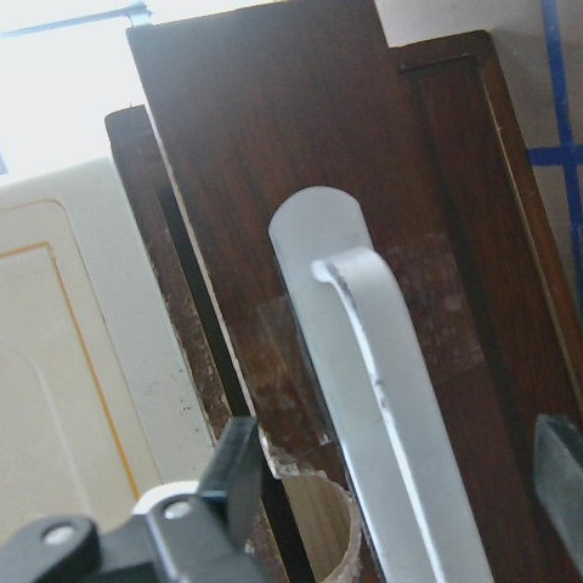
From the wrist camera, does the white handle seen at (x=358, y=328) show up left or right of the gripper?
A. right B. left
B

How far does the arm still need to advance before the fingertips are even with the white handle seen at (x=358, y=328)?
1.6 centimeters.

